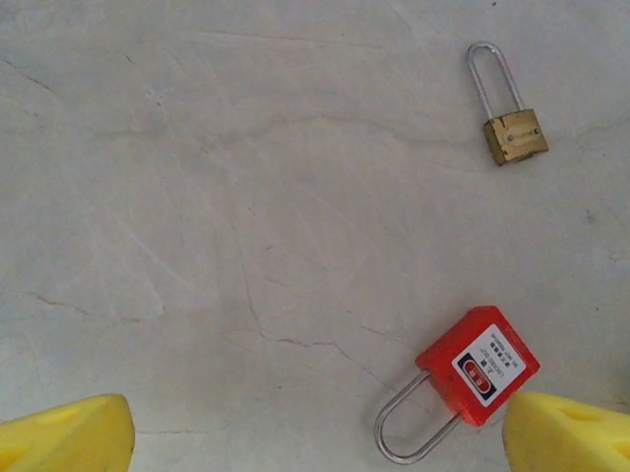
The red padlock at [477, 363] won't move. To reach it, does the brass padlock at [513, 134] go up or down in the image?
down
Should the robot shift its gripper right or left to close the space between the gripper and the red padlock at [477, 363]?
right
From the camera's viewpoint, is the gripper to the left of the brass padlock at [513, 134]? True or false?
true
